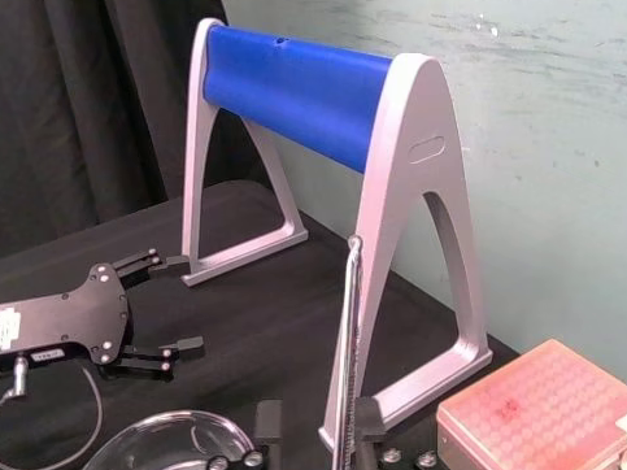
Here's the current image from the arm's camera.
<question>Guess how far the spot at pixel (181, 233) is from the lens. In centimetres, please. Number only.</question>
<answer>69.6</answer>
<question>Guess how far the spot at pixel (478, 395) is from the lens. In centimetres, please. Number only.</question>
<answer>35.6</answer>
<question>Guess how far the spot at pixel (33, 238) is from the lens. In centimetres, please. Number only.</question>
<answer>117.9</answer>
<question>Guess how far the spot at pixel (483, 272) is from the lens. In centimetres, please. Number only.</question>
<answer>84.0</answer>
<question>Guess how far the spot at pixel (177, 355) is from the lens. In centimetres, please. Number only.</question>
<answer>35.9</answer>
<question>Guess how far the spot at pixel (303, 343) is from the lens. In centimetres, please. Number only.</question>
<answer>49.0</answer>
